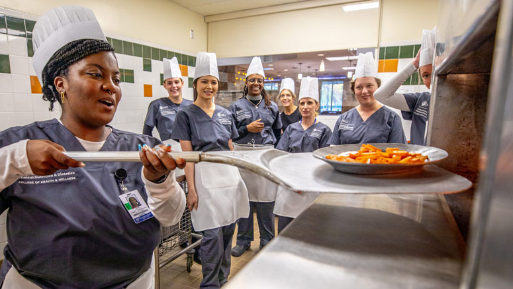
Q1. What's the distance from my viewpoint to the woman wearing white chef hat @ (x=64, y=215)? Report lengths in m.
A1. 1.21

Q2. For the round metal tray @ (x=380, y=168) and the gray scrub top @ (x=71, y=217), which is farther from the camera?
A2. gray scrub top

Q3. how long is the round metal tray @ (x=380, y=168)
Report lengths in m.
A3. 0.30

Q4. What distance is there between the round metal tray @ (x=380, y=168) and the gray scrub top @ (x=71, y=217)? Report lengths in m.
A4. 0.83

